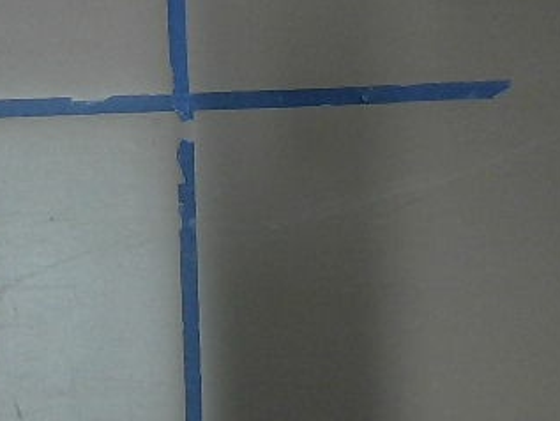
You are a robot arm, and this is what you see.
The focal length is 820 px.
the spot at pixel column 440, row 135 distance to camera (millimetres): 478
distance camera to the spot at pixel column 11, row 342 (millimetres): 468
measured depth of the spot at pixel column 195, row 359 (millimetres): 482
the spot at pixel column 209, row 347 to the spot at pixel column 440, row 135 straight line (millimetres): 181
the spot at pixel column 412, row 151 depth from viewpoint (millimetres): 478
